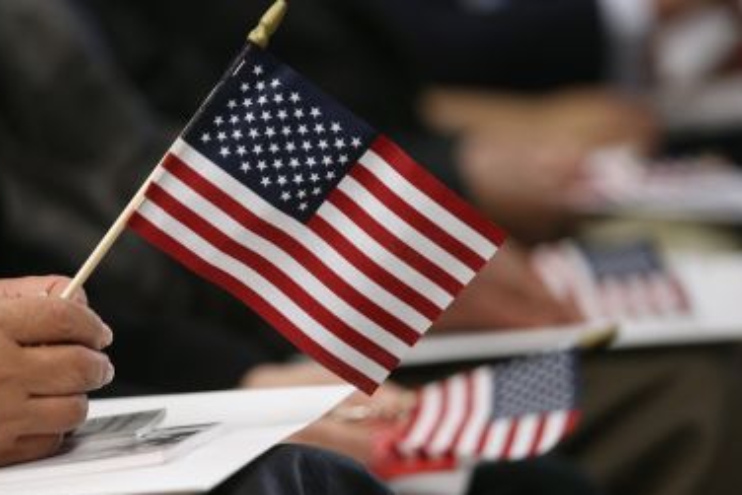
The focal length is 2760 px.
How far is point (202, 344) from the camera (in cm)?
163.9
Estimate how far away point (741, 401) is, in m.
1.80
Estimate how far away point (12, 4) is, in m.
1.78
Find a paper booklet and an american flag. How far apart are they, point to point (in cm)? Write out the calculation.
Paper booklet: at (133, 450), depth ≈ 119.7 cm
American flag: at (312, 219), depth ≈ 128.7 cm
Offset in the image plane ≈ 12.9 cm
Depth offset = 128.7 - 119.7 = 9.0 cm
Distance = √(offset in the image plane² + depth offset²) = √(12.9² + 9.0²) = 15.7 cm
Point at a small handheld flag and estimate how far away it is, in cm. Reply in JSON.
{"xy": [486, 417], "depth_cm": 153.4}
